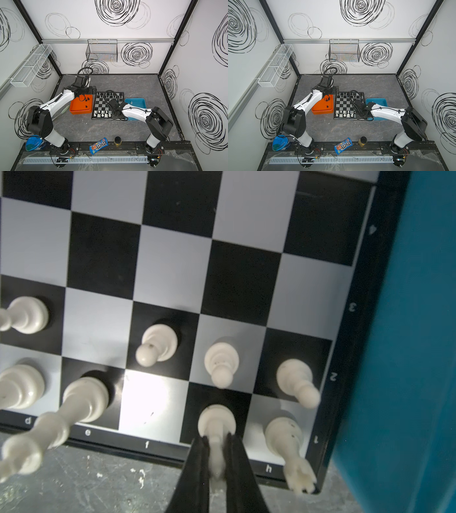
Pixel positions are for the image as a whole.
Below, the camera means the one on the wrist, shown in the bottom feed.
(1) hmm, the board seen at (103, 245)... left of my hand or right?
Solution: Confirmed: left.
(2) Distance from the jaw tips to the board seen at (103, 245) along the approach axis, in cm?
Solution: Approx. 4.1 cm.
